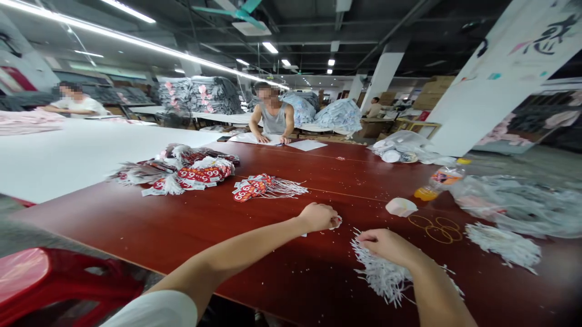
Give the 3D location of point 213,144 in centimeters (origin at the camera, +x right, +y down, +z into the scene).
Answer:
(-63.0, -25.9, 122.1)

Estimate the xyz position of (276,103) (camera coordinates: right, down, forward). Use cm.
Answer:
(-9.8, -79.6, 134.9)

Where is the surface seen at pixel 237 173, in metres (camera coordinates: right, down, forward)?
(-0.264, 0.047, 0.763)

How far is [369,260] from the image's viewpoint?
1.193ft

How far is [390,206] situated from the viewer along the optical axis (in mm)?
538

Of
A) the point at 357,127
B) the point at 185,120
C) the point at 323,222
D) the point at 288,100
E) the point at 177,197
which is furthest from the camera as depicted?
the point at 357,127

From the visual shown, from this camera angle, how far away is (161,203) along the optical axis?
21.89 inches

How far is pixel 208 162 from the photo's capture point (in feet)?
2.25

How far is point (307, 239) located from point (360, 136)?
20.988ft

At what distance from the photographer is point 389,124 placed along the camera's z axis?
4908 mm

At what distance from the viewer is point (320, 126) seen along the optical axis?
9.186 ft

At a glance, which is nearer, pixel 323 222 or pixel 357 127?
pixel 323 222

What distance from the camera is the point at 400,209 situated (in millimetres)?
500

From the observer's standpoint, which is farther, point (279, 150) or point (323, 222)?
point (279, 150)

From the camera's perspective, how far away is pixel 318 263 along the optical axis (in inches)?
14.10

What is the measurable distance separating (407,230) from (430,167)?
2.856 ft

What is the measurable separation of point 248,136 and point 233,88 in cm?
253.9

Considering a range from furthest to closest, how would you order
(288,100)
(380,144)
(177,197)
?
(288,100)
(380,144)
(177,197)

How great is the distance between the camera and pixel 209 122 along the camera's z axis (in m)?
4.79

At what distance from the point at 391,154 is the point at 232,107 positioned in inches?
137.06

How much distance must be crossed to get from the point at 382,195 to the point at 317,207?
408 mm

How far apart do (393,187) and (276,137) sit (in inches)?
40.00

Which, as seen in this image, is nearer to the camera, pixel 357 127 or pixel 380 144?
pixel 380 144
